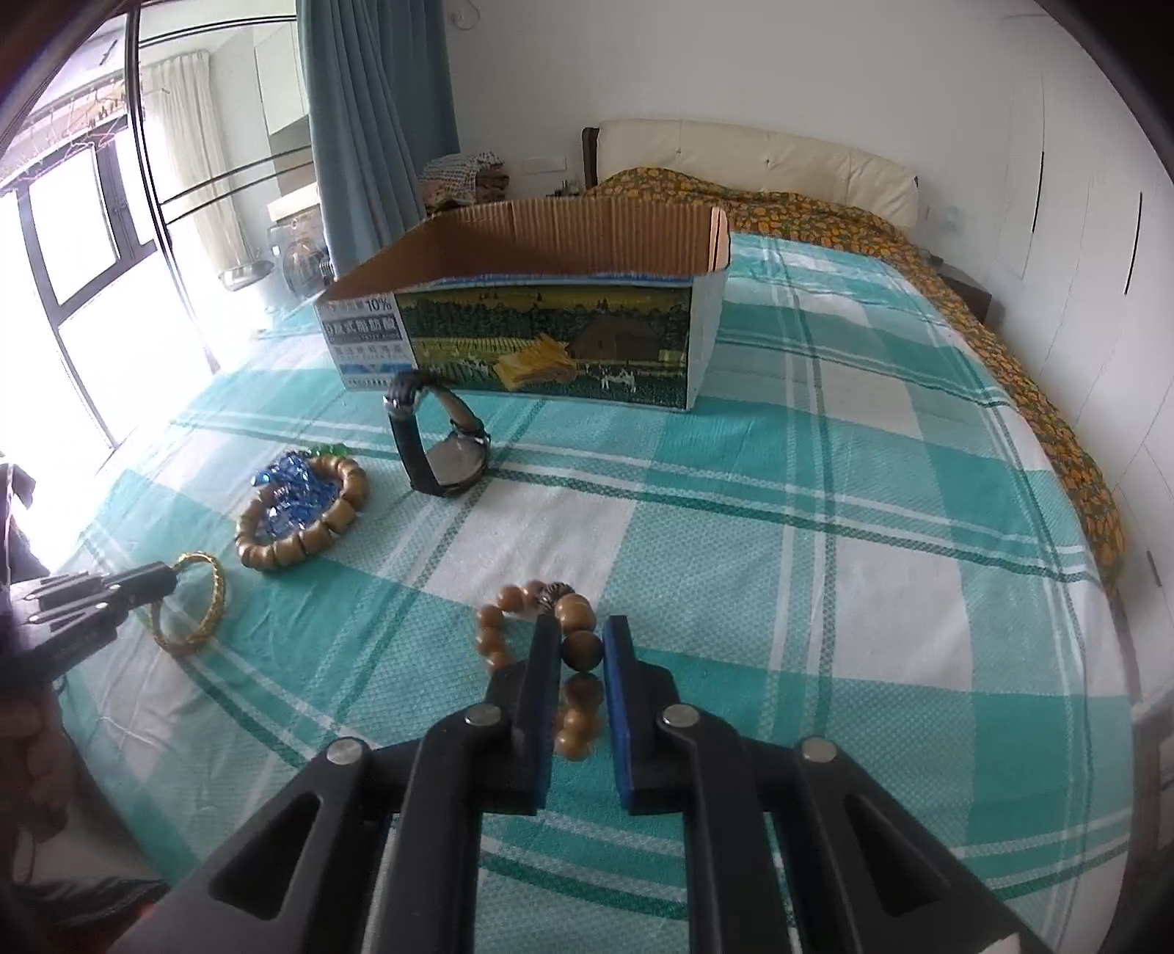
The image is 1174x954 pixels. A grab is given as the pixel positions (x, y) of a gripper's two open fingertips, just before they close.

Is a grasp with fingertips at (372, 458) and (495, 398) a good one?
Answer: Yes

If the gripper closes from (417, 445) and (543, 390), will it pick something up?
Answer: No

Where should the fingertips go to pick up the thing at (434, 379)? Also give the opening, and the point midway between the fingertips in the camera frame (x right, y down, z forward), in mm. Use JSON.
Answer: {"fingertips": [[376, 429], [493, 405]], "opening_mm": 62, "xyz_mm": [-72, -45, 213]}

